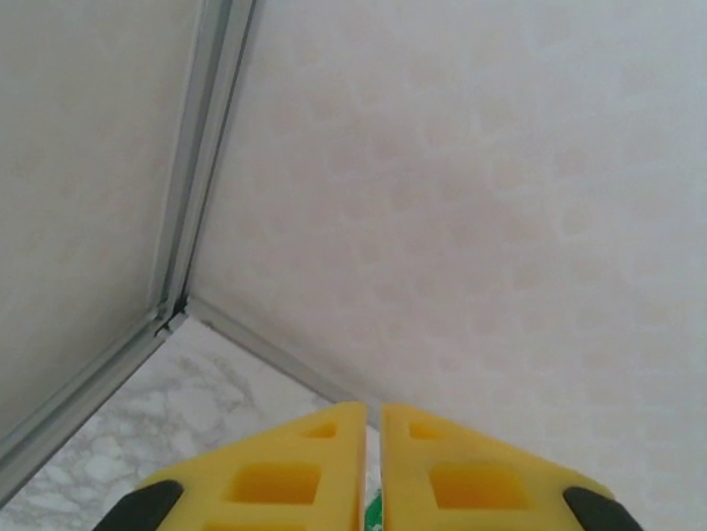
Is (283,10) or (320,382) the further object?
(320,382)

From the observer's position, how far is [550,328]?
467 millimetres

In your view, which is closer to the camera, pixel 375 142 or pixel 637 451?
pixel 375 142

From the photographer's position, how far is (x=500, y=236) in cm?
43.7

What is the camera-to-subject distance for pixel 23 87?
0.278 metres

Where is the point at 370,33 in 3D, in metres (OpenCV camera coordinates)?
(0.013, -0.171, 0.389)

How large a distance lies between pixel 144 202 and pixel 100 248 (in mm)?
55

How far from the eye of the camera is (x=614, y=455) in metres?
0.523

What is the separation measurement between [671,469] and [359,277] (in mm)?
356

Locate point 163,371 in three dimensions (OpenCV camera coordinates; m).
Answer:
(-0.200, 0.112, 0.561)

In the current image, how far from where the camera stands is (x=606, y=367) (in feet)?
1.530

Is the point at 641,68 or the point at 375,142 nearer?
the point at 641,68

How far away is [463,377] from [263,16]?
386 mm

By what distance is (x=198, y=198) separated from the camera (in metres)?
0.529

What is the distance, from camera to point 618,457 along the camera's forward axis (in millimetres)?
522

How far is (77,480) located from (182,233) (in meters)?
0.248

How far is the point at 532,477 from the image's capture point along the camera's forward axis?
6.6 centimetres
